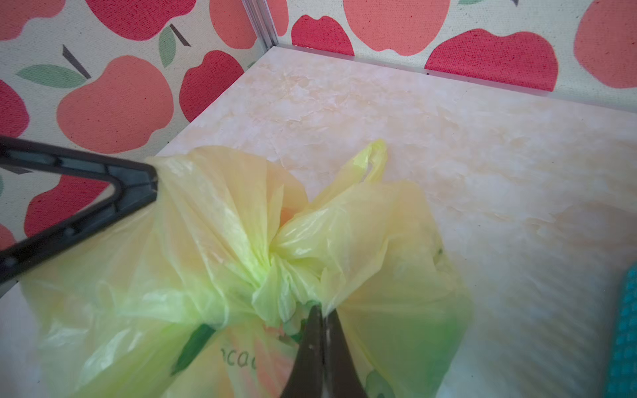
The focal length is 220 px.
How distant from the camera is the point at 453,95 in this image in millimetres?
338

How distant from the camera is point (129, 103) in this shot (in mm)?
425

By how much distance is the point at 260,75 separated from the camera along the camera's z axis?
0.494 metres

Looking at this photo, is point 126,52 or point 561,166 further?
point 126,52

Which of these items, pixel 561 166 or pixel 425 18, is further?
pixel 425 18

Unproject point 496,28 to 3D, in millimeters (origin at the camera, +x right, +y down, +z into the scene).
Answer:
(246, -213, 314)

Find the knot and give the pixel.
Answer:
(275,272)

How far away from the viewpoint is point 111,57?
0.383 m

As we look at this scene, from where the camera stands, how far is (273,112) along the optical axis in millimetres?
418

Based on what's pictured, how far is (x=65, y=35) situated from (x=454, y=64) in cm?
61.4

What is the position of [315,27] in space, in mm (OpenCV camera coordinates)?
(-15, -334, 490)

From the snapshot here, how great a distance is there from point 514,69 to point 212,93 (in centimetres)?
59.3

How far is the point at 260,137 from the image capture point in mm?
391

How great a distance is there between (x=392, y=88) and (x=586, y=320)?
13.36 inches

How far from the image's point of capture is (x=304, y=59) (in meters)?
0.484

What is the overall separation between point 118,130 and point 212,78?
21.8cm

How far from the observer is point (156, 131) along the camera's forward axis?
47.8 centimetres

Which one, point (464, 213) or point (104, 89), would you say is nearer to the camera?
point (464, 213)
